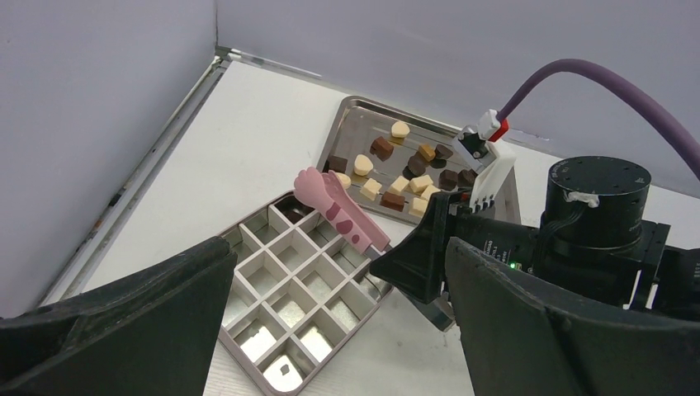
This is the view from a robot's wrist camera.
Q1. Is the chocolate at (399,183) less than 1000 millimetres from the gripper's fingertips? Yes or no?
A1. Yes.

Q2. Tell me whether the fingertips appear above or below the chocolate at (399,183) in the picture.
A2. The fingertips appear below the chocolate at (399,183) in the picture.

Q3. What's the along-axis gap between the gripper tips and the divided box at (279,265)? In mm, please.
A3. 116 millimetres in the pointing direction.

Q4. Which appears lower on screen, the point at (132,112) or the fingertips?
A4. In the picture, the fingertips appear lower than the point at (132,112).

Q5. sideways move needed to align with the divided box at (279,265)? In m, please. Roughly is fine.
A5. Roughly 0.07 metres to the left for the divided box at (279,265).

